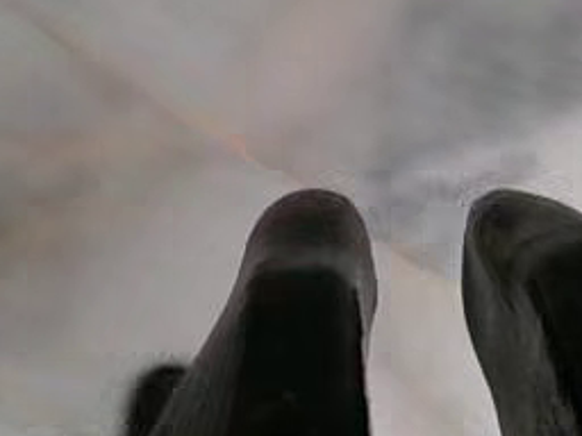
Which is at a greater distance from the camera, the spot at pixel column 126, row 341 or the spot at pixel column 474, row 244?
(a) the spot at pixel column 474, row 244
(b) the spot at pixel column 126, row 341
b
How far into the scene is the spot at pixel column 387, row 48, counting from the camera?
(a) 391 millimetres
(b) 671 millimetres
b
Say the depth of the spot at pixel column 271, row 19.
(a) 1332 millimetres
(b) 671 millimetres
b
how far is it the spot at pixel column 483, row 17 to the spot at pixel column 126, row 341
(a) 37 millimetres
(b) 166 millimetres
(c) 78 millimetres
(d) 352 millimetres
d
